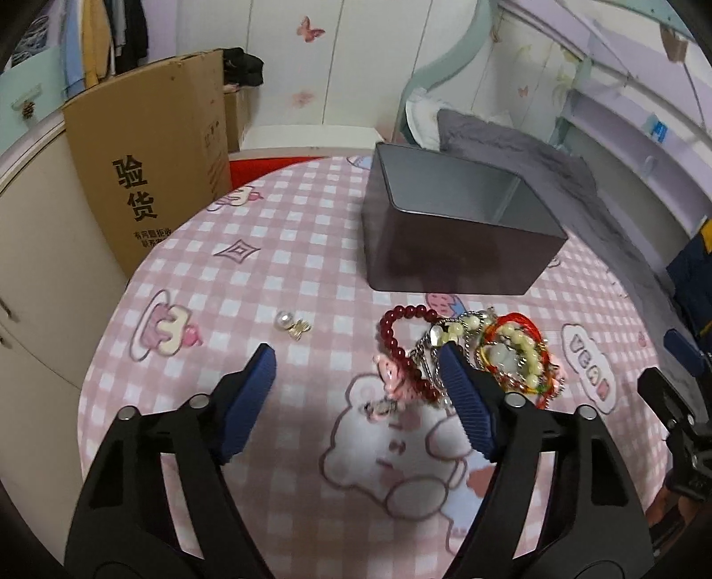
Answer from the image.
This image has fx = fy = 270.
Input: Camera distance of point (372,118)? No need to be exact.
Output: ~1.24 meters.
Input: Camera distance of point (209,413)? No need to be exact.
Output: ~0.06 meters.
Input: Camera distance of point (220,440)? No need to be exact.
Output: ~0.06 meters.
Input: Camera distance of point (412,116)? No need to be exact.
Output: ~1.12 meters.
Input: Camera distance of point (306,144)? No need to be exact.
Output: ~1.03 meters.
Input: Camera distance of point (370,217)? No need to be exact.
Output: ~0.20 meters.
